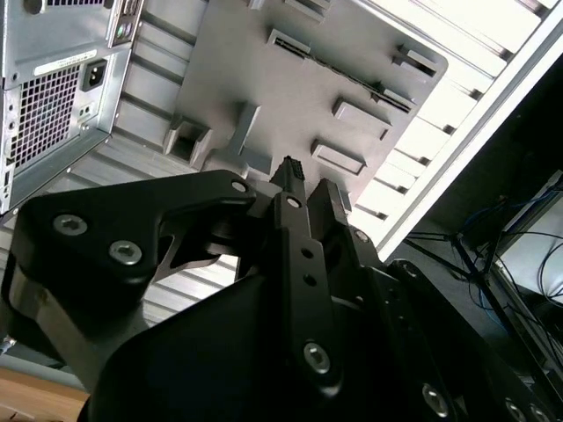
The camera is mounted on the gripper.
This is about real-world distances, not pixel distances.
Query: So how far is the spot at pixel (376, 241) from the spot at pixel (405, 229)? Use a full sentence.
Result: The spot at pixel (376, 241) and the spot at pixel (405, 229) sit about 3.8 centimeters from each other.
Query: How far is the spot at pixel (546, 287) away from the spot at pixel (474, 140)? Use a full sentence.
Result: The spot at pixel (546, 287) and the spot at pixel (474, 140) are 138.4 centimeters apart.
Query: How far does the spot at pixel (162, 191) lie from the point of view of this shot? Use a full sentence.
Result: The spot at pixel (162, 191) lies at roughly 9.5 centimeters from the camera.
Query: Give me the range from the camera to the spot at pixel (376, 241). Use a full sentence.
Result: By my estimate, the spot at pixel (376, 241) is 43.1 centimeters from the camera.
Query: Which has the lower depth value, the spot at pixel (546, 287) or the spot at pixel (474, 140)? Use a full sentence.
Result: When the spot at pixel (546, 287) and the spot at pixel (474, 140) are compared by distance to the camera, the closer is the spot at pixel (474, 140).
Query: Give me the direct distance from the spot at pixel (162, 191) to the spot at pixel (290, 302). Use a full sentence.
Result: The segment joining the spot at pixel (162, 191) and the spot at pixel (290, 302) has a length of 4.7 centimeters.
